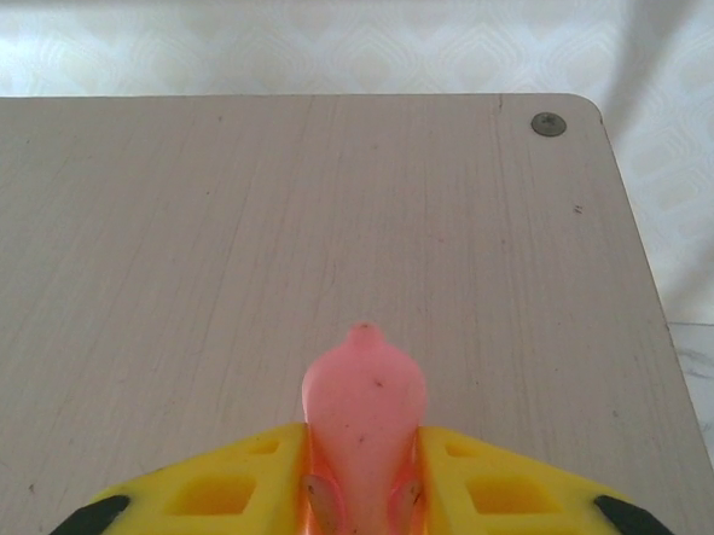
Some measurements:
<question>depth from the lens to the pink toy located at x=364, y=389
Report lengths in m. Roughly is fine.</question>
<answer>~0.09 meters.</answer>
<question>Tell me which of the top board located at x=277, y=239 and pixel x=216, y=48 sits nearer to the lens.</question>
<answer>The top board located at x=277, y=239.</answer>
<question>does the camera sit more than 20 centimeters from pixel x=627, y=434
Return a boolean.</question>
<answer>False</answer>
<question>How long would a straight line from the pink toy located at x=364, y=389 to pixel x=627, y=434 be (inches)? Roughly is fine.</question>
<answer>~3 inches.</answer>
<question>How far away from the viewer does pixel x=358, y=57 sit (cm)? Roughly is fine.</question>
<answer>~28 centimeters.</answer>
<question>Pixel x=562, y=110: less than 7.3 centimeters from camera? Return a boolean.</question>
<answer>False</answer>
